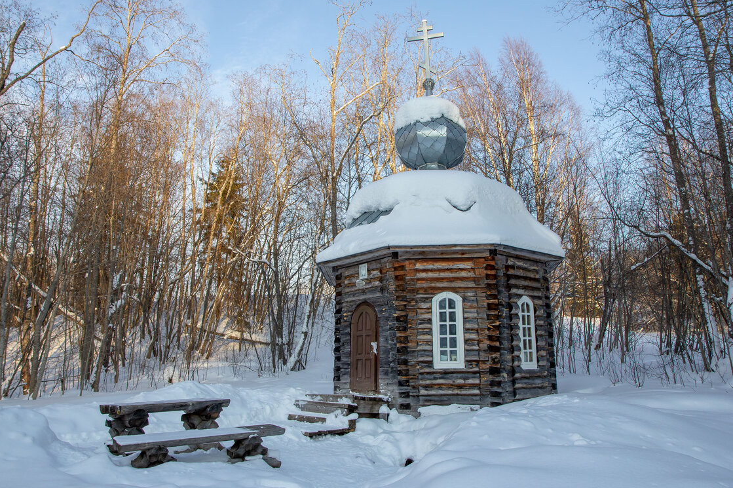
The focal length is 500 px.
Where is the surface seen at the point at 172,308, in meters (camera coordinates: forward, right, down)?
(23.39, -9.12, 3.02)

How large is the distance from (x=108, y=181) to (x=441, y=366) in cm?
1037

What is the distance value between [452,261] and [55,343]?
737 inches

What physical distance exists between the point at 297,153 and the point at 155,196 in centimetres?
607

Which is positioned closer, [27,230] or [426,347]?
[426,347]

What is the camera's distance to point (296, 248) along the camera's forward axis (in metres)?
25.8

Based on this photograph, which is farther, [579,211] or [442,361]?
[579,211]

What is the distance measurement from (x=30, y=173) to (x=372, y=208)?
28.7ft

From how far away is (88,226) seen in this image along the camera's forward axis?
1369 cm

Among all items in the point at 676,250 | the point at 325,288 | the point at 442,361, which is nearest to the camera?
the point at 442,361

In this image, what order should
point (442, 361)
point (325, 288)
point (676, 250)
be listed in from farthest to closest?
point (325, 288), point (676, 250), point (442, 361)

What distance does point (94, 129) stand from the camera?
14832 millimetres

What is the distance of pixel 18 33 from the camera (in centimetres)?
1130

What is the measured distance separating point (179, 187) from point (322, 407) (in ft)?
47.2

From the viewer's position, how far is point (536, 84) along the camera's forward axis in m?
19.5

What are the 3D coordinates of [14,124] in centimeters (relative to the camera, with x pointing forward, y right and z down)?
(1163, -823, -281)

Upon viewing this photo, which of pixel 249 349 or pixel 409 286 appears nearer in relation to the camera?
pixel 409 286

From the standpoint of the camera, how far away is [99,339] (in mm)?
17335

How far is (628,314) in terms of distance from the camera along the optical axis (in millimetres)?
18819

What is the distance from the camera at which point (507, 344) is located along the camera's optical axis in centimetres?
984

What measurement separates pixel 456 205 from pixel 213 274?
53.6ft

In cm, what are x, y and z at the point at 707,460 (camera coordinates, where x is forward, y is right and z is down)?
(489, 334, 212)

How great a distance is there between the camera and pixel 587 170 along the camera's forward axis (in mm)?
21025
